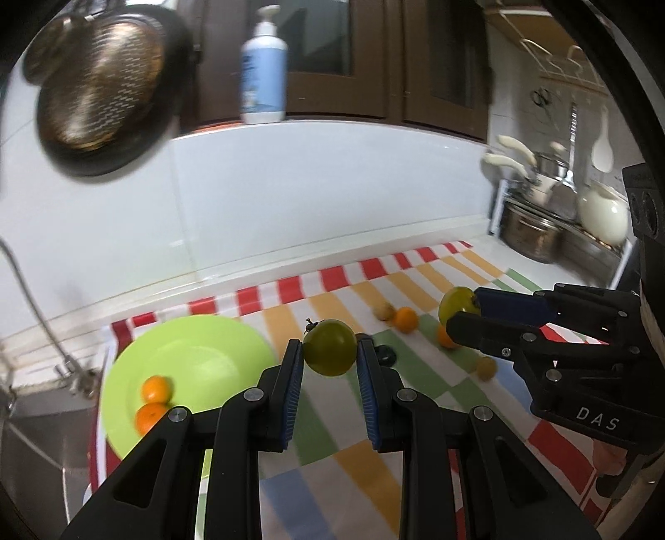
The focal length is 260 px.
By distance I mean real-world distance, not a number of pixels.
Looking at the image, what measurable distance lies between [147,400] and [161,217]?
0.217 meters

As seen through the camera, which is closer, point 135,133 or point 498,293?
point 498,293

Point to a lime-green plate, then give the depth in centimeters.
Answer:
(195,353), 26.9 centimeters

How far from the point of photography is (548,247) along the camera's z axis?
462 mm

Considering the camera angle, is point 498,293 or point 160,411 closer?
point 498,293

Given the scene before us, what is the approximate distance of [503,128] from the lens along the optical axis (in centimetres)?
49.0

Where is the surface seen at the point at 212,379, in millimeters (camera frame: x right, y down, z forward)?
(-128, 106, 243)

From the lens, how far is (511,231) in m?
0.538

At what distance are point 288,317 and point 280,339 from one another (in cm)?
4.1

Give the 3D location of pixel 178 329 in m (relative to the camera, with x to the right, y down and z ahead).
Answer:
(-0.198, 0.062, 0.289)

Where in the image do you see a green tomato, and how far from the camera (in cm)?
[331, 348], 11.9 cm

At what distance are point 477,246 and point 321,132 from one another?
44.3cm

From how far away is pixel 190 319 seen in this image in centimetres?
30.0

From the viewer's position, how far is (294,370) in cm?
9.6

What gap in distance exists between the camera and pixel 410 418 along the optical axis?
67mm

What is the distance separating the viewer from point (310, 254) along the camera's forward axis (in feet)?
1.304

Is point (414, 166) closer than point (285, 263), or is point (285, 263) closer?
point (285, 263)

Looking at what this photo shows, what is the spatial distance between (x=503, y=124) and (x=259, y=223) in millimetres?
699

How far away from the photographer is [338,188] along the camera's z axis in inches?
14.44
